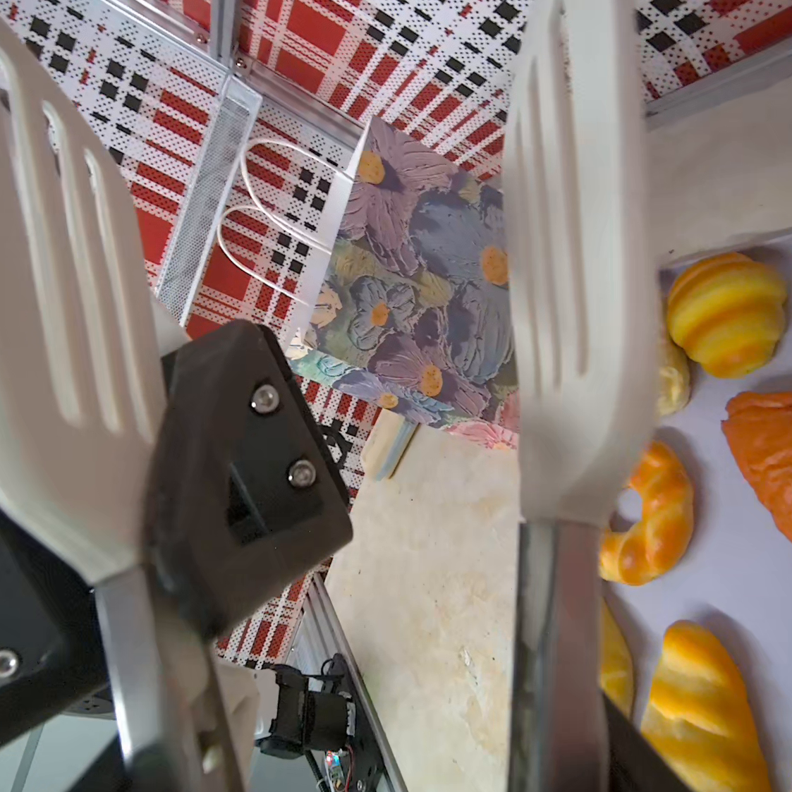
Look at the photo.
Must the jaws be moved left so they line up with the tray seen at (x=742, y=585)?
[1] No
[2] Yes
1
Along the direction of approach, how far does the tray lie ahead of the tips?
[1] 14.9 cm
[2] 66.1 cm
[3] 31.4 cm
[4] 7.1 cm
1
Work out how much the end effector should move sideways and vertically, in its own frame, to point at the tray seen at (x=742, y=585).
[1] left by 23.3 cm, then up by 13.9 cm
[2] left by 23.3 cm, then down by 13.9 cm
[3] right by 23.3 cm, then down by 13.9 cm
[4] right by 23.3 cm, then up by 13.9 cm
3
